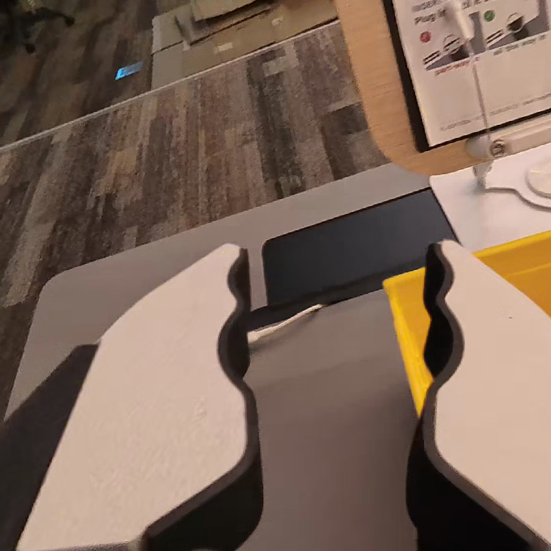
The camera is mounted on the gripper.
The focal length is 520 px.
lens-to-grey worktop located at [315, 416] distance (inches) = 16
sensor-to-spot at [451, 95] distance (inches) = 13
the spot at [114, 204] or the spot at [442, 440] farther away = spot at [114, 204]
sensor-to-spot at [64, 456] distance (inches) = 3
the spot at [237, 371] depth estimate (inches) = 4
the spot at [156, 300] depth from viewpoint (inches) = 4
